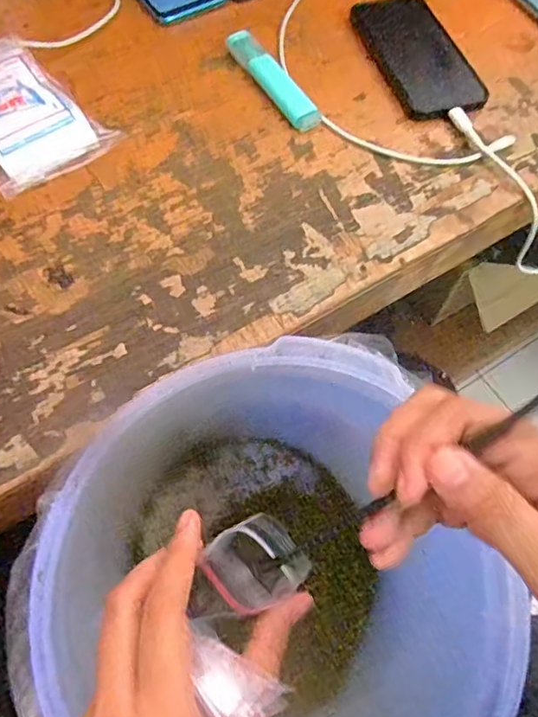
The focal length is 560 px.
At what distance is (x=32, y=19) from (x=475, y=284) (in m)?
0.754

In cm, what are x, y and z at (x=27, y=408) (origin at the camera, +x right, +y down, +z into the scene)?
(-14.8, 3.0, 34.1)

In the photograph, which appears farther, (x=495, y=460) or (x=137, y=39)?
(x=137, y=39)

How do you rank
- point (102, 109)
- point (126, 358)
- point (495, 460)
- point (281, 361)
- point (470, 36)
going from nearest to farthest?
point (495, 460) → point (281, 361) → point (126, 358) → point (102, 109) → point (470, 36)

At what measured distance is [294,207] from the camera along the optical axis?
1.361 ft

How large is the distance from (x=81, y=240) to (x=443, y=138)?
0.295 m

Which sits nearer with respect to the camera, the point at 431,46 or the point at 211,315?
the point at 211,315

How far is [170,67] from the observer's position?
47.1cm

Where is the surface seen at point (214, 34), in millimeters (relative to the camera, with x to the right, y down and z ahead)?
(-49, -289, 488)

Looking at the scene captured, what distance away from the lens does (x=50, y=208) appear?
0.404m

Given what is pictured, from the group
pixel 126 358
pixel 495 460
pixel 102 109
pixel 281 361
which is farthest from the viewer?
pixel 102 109

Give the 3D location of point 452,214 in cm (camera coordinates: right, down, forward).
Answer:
(13.8, -10.9, 42.0)

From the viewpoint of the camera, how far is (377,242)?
0.405 meters

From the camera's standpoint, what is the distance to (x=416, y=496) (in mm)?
192

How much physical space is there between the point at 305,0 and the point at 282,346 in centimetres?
37.2

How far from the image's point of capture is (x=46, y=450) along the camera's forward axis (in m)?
0.331

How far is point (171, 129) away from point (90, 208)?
0.099m

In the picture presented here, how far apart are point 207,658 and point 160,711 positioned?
3.1cm

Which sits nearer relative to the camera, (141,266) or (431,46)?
(141,266)

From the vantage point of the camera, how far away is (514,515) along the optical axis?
0.183 metres

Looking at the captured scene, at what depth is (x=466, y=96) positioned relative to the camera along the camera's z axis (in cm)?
46.1

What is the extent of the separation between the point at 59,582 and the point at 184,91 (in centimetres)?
38.3

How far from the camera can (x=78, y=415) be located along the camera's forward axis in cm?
34.1
